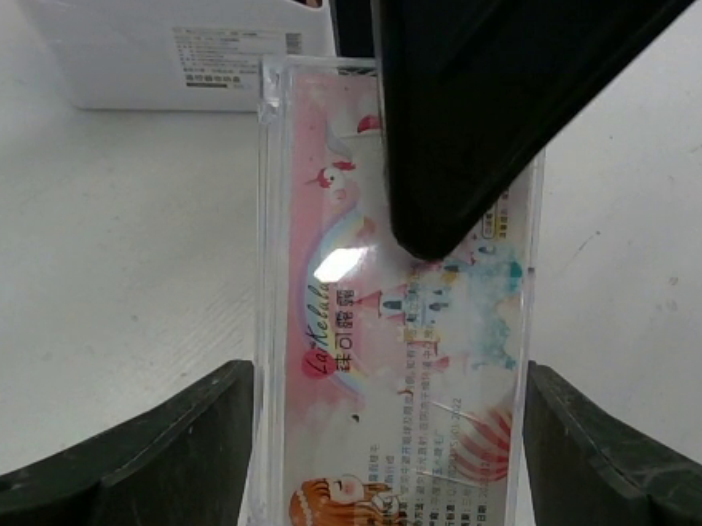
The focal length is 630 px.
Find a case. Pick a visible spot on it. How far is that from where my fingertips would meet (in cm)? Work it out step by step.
Where the fingertips would meet: pixel (388, 379), depth ≈ 14.9 cm
Case: pixel (393, 354), depth ≈ 13.7 cm
Ahead = object depth − fingertip depth = 13.7 − 14.9 = -1.2 cm
Right of the fingertips ≈ 0.2 cm
Down from the fingertips ≈ -0.7 cm
Straight-line distance = √(ahead² + right² + down²) = √((-1.2)² + 0.2² + (-0.7)²) = 1.4 cm
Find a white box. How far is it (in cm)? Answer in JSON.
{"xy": [120, 7], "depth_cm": 28.9}
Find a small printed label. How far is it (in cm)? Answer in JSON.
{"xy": [219, 59], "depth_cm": 32.1}
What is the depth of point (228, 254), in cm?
31.9
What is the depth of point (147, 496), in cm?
8.8
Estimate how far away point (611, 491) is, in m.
0.079
